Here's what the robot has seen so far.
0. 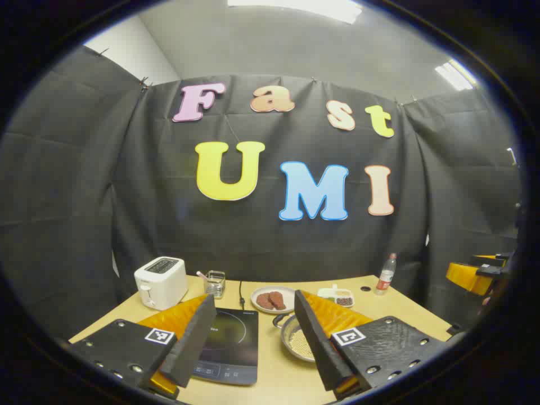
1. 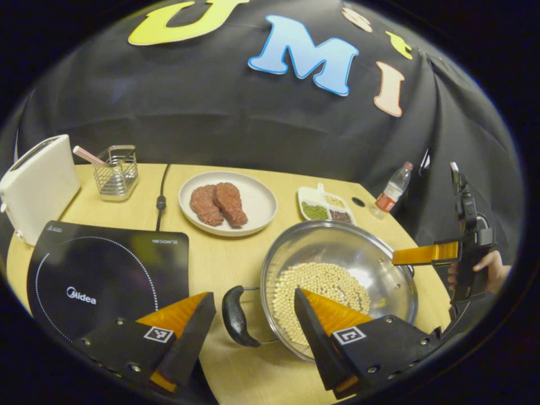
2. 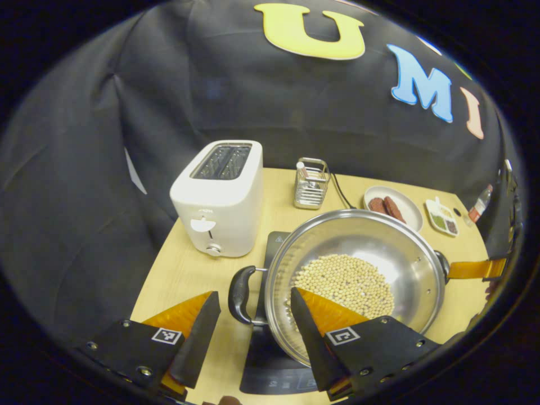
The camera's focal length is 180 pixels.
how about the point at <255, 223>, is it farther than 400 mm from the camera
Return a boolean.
false
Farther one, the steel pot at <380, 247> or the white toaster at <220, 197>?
the steel pot
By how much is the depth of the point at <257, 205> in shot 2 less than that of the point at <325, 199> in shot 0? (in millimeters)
568 mm
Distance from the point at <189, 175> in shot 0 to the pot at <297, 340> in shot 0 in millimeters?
936 mm
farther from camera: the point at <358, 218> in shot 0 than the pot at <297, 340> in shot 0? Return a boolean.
true
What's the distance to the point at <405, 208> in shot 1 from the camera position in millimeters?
825 mm
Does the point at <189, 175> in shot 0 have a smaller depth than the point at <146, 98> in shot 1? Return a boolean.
false
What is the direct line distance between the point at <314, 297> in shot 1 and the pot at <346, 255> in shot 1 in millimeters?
203 mm
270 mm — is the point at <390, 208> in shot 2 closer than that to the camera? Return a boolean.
false
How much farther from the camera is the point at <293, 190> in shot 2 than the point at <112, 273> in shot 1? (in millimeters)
381 mm
